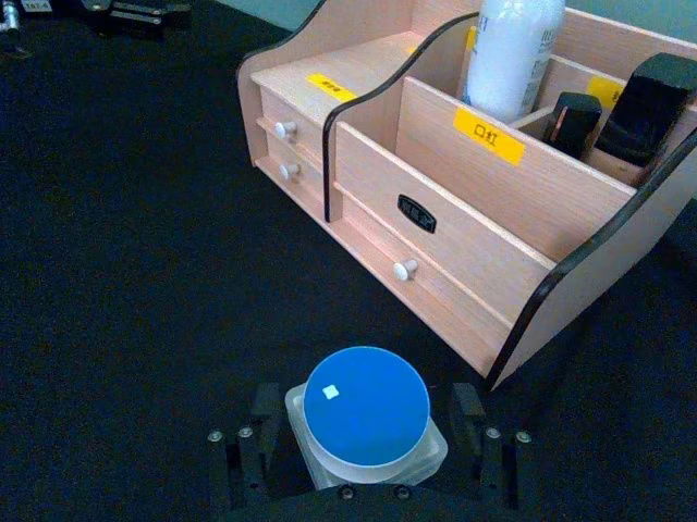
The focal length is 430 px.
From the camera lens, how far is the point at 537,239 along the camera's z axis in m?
0.255

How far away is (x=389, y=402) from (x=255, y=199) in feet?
0.759

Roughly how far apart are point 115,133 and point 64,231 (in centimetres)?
14.5

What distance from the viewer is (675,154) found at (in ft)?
0.618

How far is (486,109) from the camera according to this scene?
0.857 ft

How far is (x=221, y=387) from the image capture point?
245 millimetres

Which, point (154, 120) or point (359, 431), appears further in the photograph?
point (154, 120)

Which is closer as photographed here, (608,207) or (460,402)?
(460,402)

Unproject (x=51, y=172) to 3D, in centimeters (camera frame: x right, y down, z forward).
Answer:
(-26.3, -8.0, 38.0)

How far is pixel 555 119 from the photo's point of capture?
0.762 feet

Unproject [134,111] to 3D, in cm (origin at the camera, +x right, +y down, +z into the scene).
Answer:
(-22.7, -16.1, 45.8)

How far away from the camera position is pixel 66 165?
387mm

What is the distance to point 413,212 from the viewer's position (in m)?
0.245

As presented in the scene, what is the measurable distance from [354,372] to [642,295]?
0.221m

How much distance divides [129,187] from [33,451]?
0.221m

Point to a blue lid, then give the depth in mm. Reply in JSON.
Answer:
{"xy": [365, 406], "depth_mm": 180}

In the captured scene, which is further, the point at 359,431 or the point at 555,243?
the point at 555,243

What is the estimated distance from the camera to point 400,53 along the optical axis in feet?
1.207
